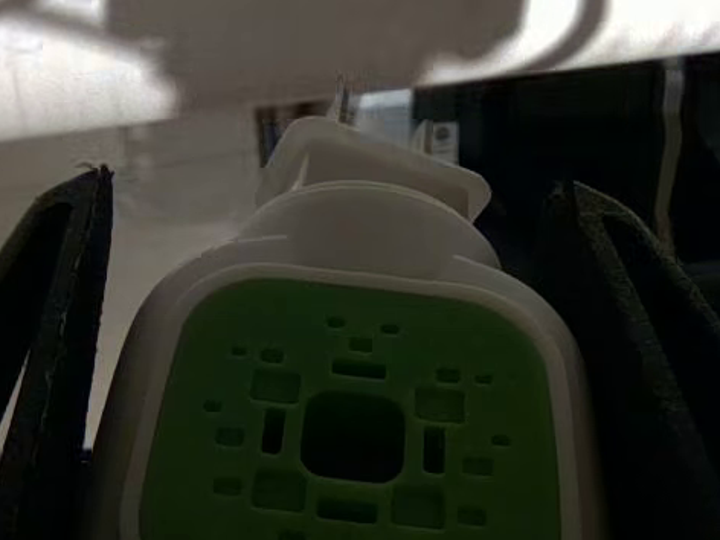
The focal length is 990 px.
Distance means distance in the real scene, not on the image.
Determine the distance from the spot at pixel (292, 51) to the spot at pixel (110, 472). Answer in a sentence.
The segment joining the spot at pixel (292, 51) and the spot at pixel (110, 472) has a length of 25.6 cm.
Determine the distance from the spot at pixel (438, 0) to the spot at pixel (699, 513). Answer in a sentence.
The segment joining the spot at pixel (438, 0) and the spot at pixel (699, 513) has a length of 26.1 cm.
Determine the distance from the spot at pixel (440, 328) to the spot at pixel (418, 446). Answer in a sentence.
The segment joining the spot at pixel (440, 328) and the spot at pixel (418, 446) has a length of 1.2 cm.
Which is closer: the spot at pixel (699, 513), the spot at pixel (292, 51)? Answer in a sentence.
Out of the spot at pixel (699, 513) and the spot at pixel (292, 51), closest to the camera is the spot at pixel (699, 513).
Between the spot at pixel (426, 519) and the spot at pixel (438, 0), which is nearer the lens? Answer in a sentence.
In the depth comparison of the spot at pixel (438, 0) and the spot at pixel (426, 519), the closer one is the spot at pixel (426, 519).
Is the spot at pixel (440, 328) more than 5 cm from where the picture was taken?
yes
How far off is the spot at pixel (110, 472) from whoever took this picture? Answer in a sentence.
Seen from the camera, the spot at pixel (110, 472) lies at a depth of 8.2 cm.
